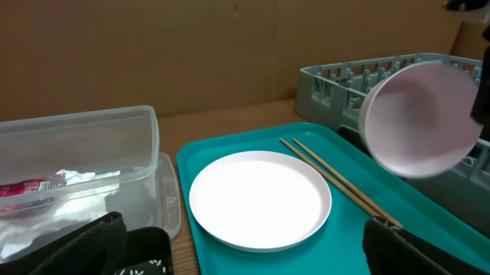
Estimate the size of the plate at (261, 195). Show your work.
Actual size ≈ 18.1 cm
Opposite edges: (190, 202), (331, 202)
Size in pixels = 331 − 190 = 141 px
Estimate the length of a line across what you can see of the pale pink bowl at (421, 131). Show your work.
Actual size ≈ 12.4 cm
Opposite edges: (398, 72), (449, 168)
Size in pixels = √((449 − 398)² + (168 − 72)²) = 109 px
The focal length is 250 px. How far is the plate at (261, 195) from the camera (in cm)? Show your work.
Depth = focal length × actual size ÷ size in pixels = 250 × 18.1 ÷ 141 = 32.1 cm
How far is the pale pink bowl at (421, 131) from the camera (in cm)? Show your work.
Depth = focal length × actual size ÷ size in pixels = 250 × 12.4 ÷ 109 = 28.4 cm
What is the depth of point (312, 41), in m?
0.64
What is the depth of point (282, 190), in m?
0.36
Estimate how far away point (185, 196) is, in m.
0.34
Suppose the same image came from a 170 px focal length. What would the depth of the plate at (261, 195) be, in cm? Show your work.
Depth = focal length × actual size ÷ size in pixels = 170 × 18.1 ÷ 141 = 21.8 cm
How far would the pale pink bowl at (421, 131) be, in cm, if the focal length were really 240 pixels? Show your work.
Depth = focal length × actual size ÷ size in pixels = 240 × 12.4 ÷ 109 = 27.3 cm
